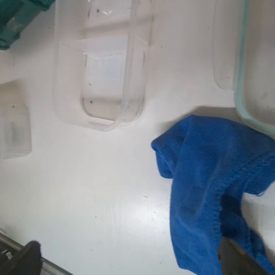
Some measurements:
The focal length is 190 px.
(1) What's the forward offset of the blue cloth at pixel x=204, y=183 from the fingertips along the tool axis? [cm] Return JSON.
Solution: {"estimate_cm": 9.6}
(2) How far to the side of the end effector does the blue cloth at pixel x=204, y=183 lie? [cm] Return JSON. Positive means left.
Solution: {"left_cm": -7.8}
